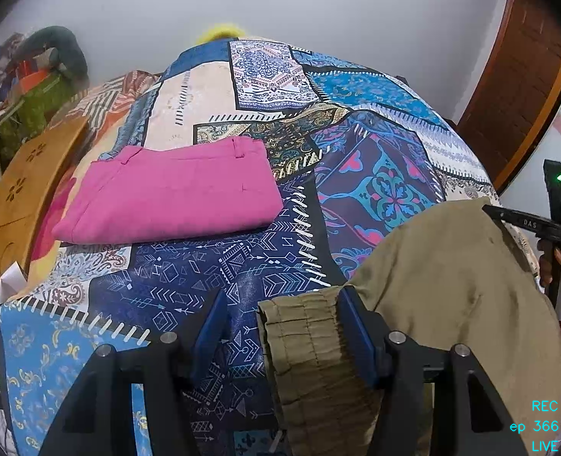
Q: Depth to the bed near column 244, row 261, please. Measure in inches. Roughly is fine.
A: 7 inches
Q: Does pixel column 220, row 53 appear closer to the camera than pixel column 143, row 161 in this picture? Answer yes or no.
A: no
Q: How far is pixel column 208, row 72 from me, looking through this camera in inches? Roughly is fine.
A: 16 inches
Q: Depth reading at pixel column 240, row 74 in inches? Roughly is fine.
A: 17 inches
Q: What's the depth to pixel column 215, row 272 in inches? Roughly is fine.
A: 7 inches
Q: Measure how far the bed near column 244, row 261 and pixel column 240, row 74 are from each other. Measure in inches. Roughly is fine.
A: 17 inches
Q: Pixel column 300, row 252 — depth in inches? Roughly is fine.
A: 7 inches
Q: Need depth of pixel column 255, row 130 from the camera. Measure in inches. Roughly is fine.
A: 14 inches
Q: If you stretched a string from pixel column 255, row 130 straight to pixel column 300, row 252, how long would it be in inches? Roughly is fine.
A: 11 inches
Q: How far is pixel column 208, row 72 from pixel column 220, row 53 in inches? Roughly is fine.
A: 4 inches
